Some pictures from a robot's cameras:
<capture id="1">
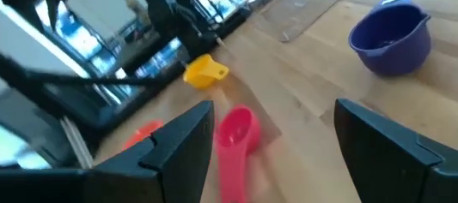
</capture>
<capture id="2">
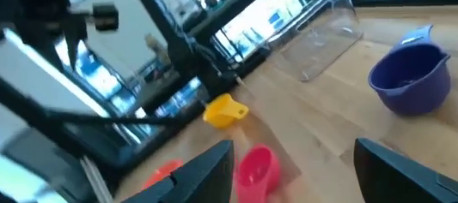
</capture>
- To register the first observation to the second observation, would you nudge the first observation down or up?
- Down.
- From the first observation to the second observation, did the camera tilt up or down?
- Up.
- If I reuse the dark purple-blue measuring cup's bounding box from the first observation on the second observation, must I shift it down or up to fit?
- Down.
